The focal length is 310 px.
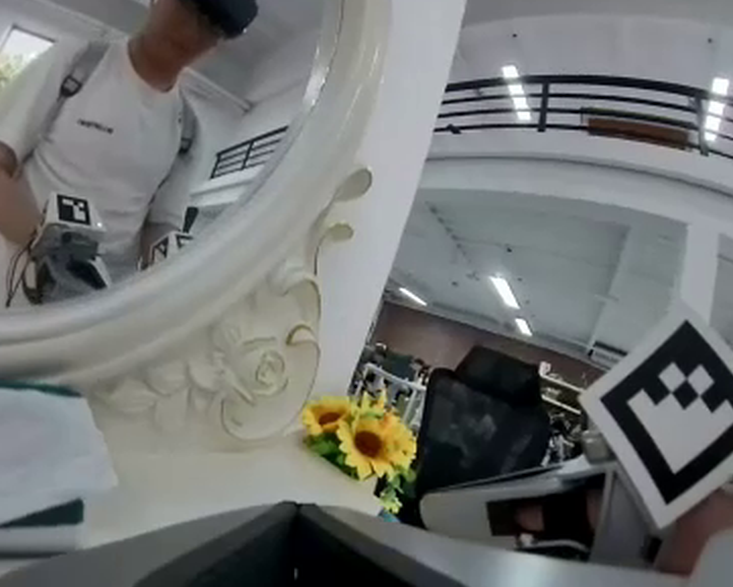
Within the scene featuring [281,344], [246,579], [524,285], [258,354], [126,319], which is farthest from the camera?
[524,285]

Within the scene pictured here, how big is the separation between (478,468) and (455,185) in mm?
2269

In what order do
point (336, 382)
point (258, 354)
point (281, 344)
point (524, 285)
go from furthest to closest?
point (524, 285) → point (336, 382) → point (281, 344) → point (258, 354)

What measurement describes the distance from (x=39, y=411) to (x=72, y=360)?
0.174 ft

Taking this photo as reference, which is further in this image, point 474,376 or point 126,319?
point 474,376

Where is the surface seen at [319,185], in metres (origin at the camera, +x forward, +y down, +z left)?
(0.279, -0.099, 0.040)

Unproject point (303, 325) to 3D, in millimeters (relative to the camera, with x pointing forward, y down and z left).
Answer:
(308, 32, 63)

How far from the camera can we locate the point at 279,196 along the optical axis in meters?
0.25

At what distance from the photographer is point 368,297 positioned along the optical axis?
46.6 centimetres

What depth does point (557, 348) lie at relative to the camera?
189.35 inches

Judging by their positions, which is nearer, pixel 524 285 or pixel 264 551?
pixel 264 551

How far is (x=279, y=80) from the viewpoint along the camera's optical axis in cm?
25.7

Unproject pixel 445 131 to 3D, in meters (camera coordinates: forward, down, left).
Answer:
(3.207, -1.700, -0.862)

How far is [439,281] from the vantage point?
4823 millimetres

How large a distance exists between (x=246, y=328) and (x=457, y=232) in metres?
4.08

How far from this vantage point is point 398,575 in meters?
0.05

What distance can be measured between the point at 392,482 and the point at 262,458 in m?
0.15

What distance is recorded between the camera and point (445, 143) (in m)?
2.75

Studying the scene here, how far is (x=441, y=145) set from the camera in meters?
2.77

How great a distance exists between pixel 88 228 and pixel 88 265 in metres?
0.03

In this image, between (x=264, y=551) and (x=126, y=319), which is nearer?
(x=264, y=551)

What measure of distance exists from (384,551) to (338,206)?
0.30 meters

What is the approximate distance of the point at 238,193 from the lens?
0.793 feet
